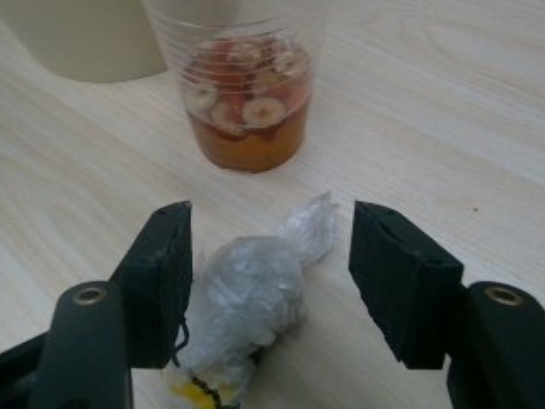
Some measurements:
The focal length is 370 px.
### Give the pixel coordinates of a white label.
No white label in view, so I can't say.

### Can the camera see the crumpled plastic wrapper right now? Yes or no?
Yes

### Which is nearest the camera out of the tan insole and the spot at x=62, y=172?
This image doesn't seem to have a tan insole in it.

